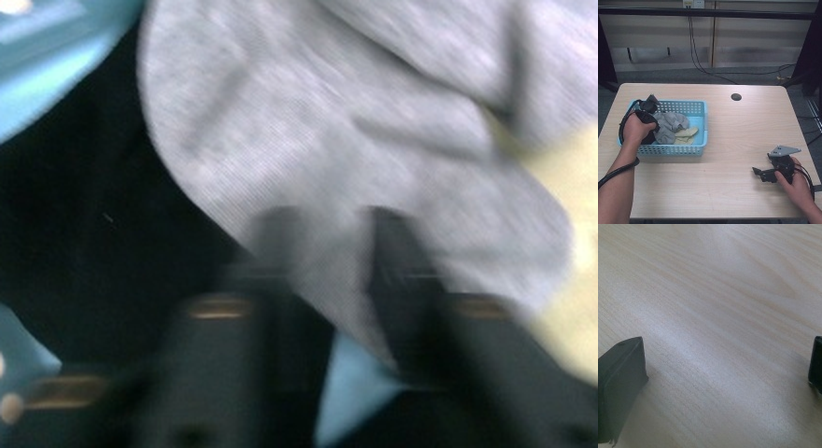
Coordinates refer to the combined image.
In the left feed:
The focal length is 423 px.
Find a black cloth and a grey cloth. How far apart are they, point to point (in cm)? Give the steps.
Black cloth: pixel (60, 235), depth ≈ 12.2 cm
Grey cloth: pixel (344, 128), depth ≈ 10.6 cm
Offset across the image ≈ 8.5 cm
Depth offset = 12.2 − 10.6 = 1.6 cm
Distance = √(offset across the image² + depth offset²) = √(8.5² + 1.6²) = 8.6 cm
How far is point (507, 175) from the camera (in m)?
0.107
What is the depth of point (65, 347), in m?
0.125
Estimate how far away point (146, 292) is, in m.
0.126
